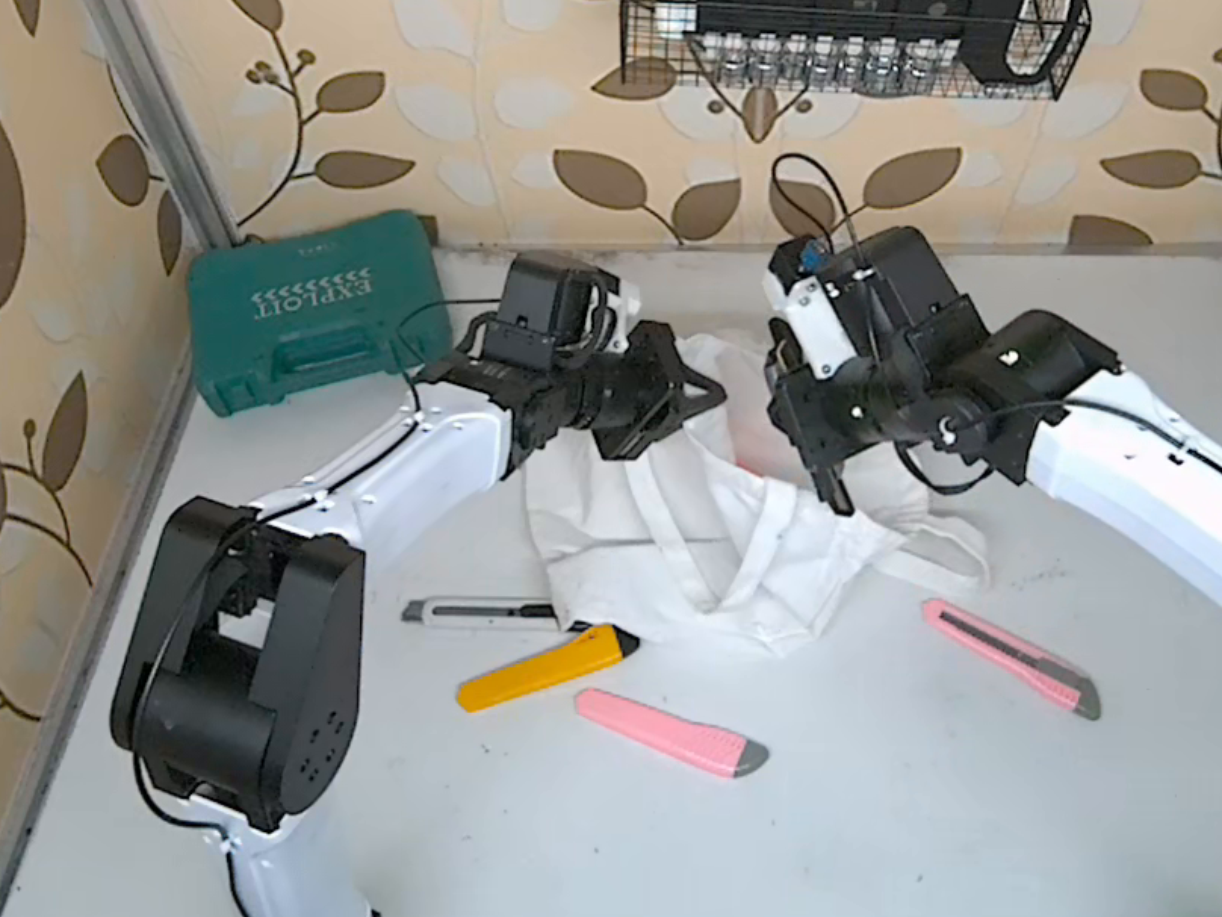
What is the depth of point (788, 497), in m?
0.848
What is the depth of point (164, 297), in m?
1.134
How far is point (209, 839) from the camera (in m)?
0.549
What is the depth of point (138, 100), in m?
1.080
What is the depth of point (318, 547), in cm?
51.4
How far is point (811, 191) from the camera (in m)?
1.203
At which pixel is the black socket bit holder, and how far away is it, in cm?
(825, 23), 87.3 cm
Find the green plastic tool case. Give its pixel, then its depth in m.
(341, 301), 1.119 m
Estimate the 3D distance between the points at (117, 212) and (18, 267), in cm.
17.5
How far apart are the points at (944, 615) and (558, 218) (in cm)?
58.5
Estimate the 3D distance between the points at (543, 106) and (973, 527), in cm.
58.4
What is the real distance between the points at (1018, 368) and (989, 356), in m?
0.016
